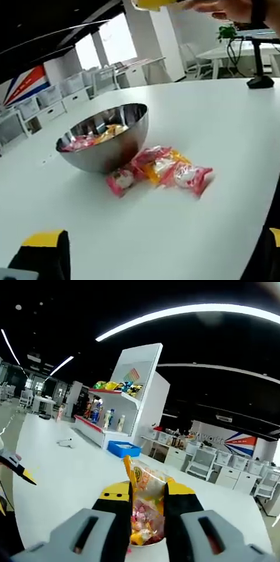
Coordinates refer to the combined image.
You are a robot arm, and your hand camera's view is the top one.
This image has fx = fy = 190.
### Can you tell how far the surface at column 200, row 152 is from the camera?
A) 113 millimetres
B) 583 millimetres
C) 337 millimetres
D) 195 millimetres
C)

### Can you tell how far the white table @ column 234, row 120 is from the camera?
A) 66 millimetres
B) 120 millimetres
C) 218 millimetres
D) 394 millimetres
D)

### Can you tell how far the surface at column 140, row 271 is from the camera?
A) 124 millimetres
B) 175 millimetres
B)

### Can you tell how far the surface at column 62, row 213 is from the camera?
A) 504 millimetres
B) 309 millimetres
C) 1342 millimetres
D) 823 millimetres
B)

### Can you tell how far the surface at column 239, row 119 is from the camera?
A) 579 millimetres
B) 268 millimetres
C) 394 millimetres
C)

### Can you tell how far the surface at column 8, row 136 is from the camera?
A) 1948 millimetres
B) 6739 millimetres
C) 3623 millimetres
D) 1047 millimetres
A)

